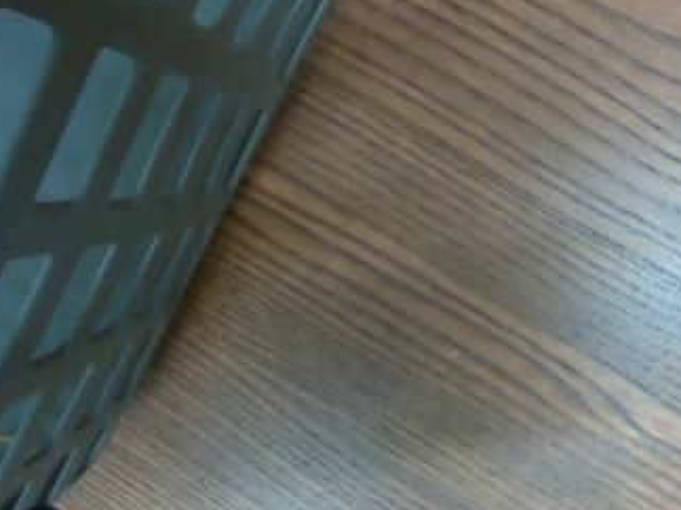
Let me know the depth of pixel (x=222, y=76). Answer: 17 centimeters
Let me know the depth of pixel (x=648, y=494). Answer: 23 centimeters
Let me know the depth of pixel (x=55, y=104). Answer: 11 centimeters
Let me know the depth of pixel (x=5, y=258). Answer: 12 centimeters
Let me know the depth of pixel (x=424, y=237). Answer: 25 centimeters
